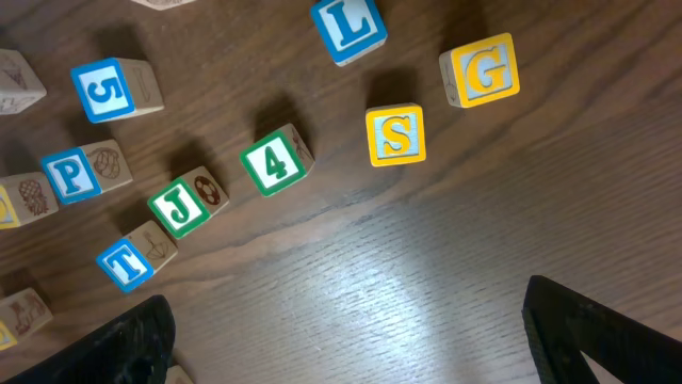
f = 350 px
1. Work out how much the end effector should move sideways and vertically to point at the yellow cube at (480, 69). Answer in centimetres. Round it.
Right by 7 centimetres and up by 5 centimetres
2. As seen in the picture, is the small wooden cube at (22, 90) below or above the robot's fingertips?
Above
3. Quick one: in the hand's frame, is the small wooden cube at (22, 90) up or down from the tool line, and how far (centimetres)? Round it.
Up by 4 centimetres
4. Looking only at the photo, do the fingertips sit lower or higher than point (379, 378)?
Higher
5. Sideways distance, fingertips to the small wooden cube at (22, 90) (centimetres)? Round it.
Left by 19 centimetres
